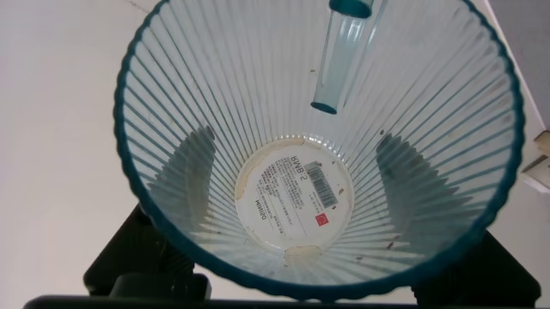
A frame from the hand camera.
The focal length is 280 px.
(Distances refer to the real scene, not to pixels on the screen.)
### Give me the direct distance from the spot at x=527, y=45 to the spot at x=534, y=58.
About 0.035 metres.

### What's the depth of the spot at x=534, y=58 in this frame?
About 0.398 metres.

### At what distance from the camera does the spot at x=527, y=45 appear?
About 0.379 metres.

